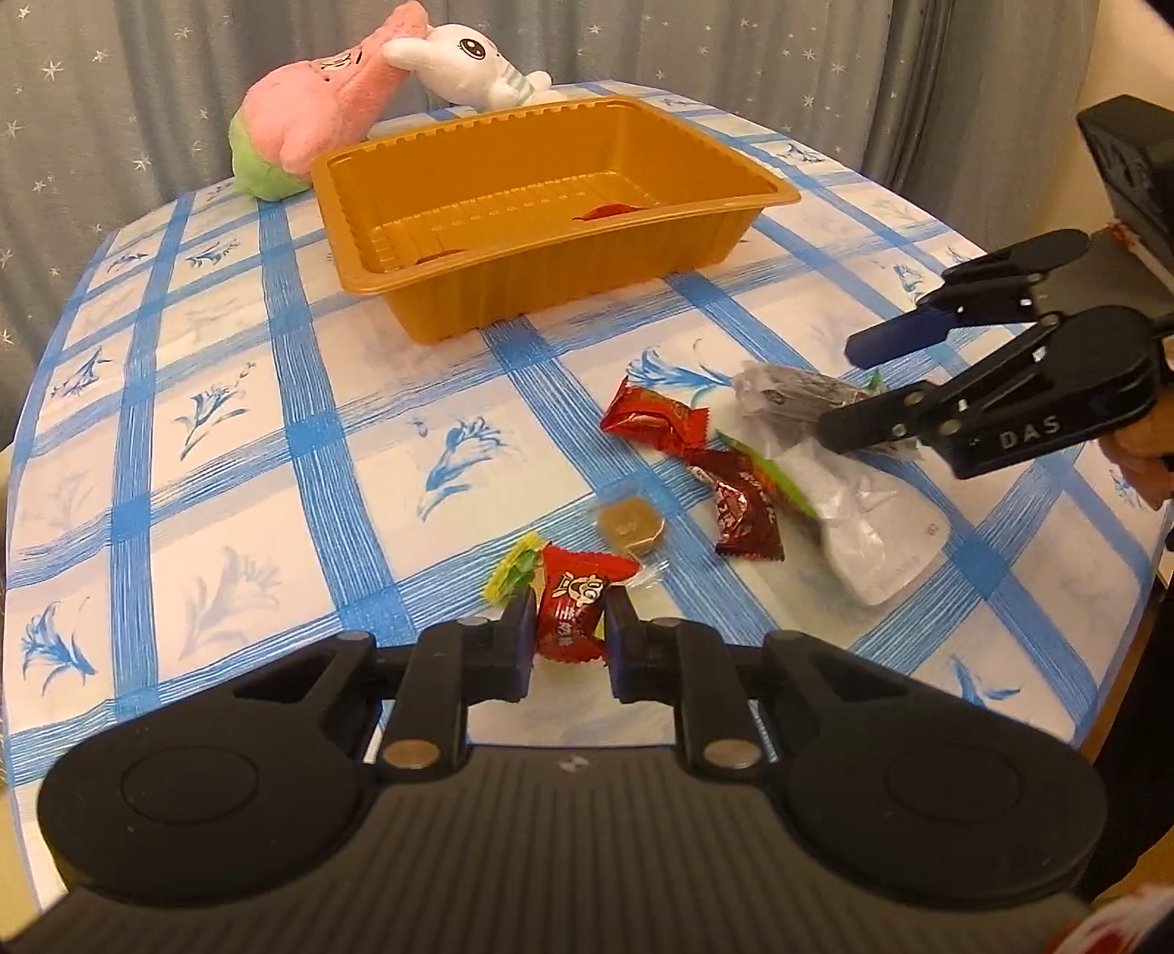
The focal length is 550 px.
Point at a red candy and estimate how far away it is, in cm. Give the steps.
Location: (577, 581)
Edges: (573, 661), (592, 553)
Span in the image = √((592 - 573)² + (661 - 553)²) = 110 px
Actual span ≈ 3.2 cm
Distance from the camera = focal length · actual span / span in the image = 550 · 3.2 / 110 = 16.0 cm
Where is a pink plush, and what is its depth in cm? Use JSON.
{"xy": [312, 107], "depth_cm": 36.6}
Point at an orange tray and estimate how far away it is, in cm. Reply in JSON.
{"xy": [458, 220], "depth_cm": 37.2}
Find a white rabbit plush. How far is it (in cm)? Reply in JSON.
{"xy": [458, 64], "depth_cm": 39.7}
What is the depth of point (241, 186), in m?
0.411
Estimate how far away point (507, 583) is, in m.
0.194
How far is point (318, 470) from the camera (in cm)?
23.5
